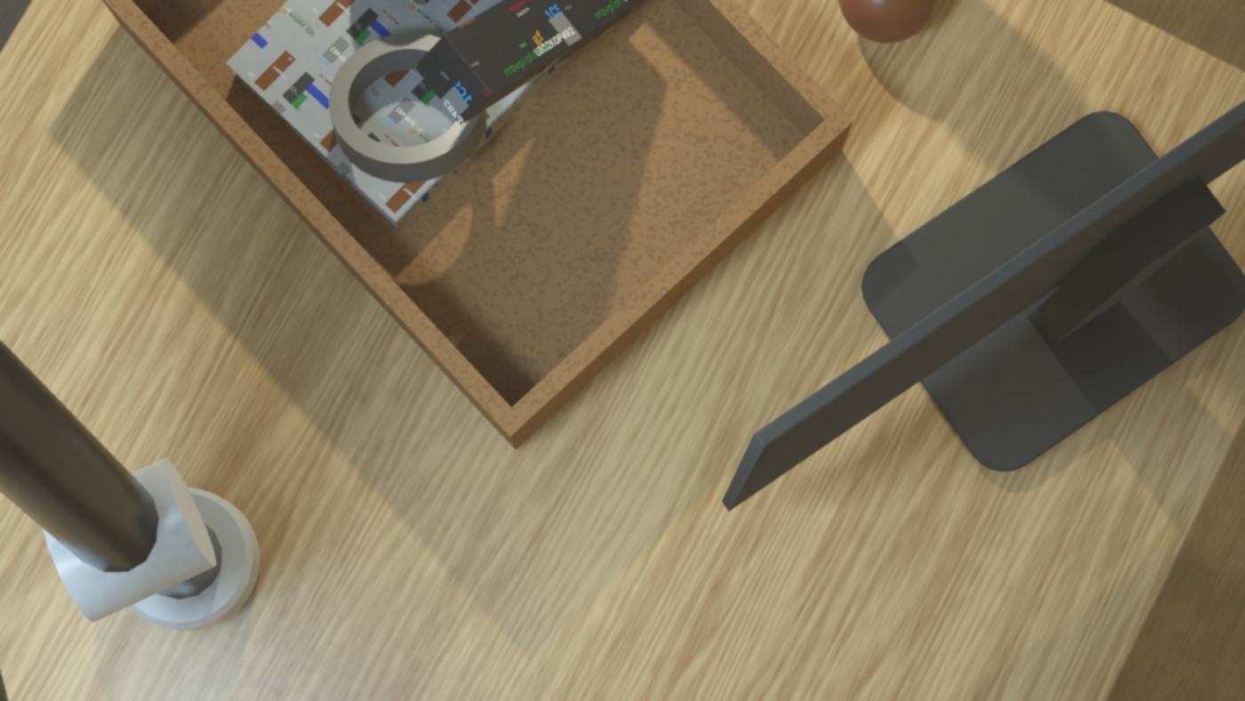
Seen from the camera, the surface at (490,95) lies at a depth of 1.34 m.
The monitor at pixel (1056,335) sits 1.43 m from the camera.
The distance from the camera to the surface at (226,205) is 1.49 m.
